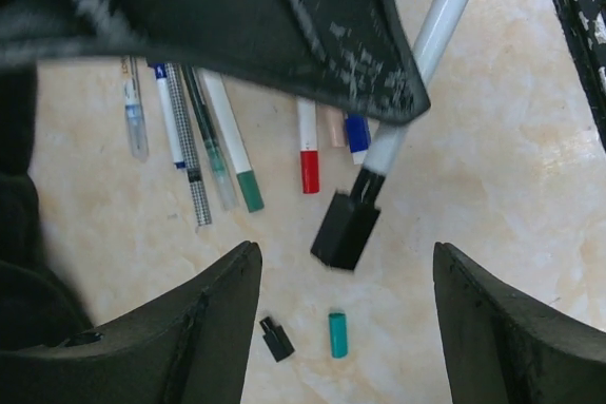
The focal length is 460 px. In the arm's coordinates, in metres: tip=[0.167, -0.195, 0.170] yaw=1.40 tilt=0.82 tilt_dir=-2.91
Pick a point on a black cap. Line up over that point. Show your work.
Black cap: pixel (349, 222)
Going straight down, the gripper lands at: (345, 257)
Gap right in the picture: about 0.003 m
Gap up in the picture: about 0.013 m
Picture right, in the arm's axes = (cos(yaw), sin(yaw)) = (cos(1.40), sin(1.40)) = (0.170, 0.985)
Picture up, in the arm's axes = (-sin(yaw), cos(yaw)) = (-0.985, 0.170)
Move = gap right * picture right + gap up * picture up = 0.003 * (0.170, 0.985) + 0.013 * (-0.985, 0.170) = (-0.012, 0.005) m
Target = tip + move = (0.167, -0.195) + (-0.012, 0.005) = (0.155, -0.190) m
Length of the move = sqrt((-0.012)^2 + 0.005^2) = 0.013 m
Already lined up (within 0.02 m)? 0.013 < 0.02, so yes
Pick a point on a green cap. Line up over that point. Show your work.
Green cap: pixel (247, 179)
Going straight down, the gripper lands at: (345, 257)
Gap right in the picture: about -0.141 m
Gap up in the picture: about 0.008 m
Picture right, in the arm's axes = (cos(yaw), sin(yaw)) = (cos(1.40), sin(1.40)) = (0.170, 0.985)
Picture up, in the arm's axes = (-sin(yaw), cos(yaw)) = (-0.985, 0.170)
Move = gap right * picture right + gap up * picture up = -0.141 * (0.170, 0.985) + 0.008 * (-0.985, 0.170) = (-0.032, -0.138) m
Target = tip + move = (0.167, -0.195) + (-0.032, -0.138) = (0.135, -0.333) m
Length of the move = sqrt((-0.032)^2 + (-0.138)^2) = 0.142 m
Already lined up (within 0.02 m)? 0.142 >= 0.02, so no
